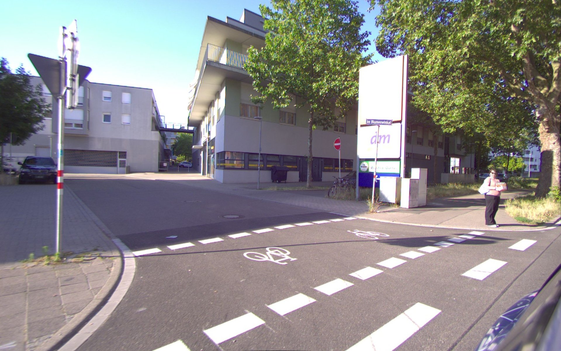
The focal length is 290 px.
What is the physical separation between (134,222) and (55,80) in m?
3.85

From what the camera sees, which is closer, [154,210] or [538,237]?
[538,237]

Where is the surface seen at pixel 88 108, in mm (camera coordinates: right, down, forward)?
(-25517, -8229, 39263)

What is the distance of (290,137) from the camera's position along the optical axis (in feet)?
87.7

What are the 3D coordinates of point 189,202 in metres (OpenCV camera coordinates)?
(-3.41, 1.12, 11.27)

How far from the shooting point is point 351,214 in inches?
374

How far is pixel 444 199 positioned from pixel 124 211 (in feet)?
44.4

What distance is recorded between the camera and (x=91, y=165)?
48.5 meters

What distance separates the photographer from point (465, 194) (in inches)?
663

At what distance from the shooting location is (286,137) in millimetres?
26499

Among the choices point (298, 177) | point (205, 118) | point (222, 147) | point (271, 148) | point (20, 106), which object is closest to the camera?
point (20, 106)

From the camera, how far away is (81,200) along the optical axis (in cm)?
1148

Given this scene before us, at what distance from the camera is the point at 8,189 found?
13871 mm

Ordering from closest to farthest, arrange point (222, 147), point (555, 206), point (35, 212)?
point (35, 212), point (555, 206), point (222, 147)

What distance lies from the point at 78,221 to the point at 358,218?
7754 mm

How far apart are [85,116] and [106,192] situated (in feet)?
101

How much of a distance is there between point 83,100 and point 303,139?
3052cm

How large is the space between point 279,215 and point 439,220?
194 inches

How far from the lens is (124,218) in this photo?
309 inches

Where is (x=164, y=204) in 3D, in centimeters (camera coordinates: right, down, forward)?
(-405, 113, 1050)

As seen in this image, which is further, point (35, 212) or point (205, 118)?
point (205, 118)

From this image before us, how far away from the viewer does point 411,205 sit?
37.0 feet
